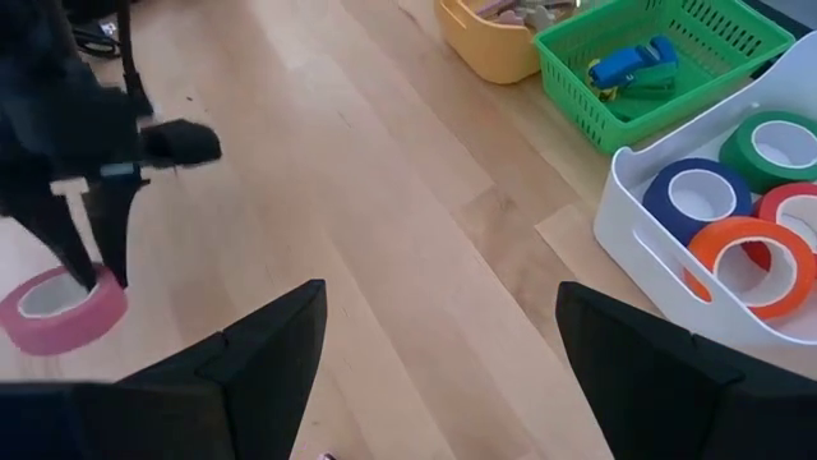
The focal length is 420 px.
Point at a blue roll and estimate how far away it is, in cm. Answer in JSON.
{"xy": [698, 193], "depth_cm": 29.6}
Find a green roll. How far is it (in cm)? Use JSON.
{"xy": [770, 147], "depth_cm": 30.8}
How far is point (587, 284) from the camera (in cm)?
30.1
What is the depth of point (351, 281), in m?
0.33
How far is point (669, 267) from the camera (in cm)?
24.6
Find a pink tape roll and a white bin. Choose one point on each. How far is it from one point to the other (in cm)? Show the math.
Pink tape roll: at (55, 317), depth ≈ 27.9 cm
White bin: at (640, 243), depth ≈ 25.8 cm
Gap in the image plane ≈ 38.8 cm
Depth gap = 27.9 − 25.8 = 2.1 cm
Total distance = √(gap in the image plane² + depth gap²) = √(38.8² + 2.1²) = 38.9 cm
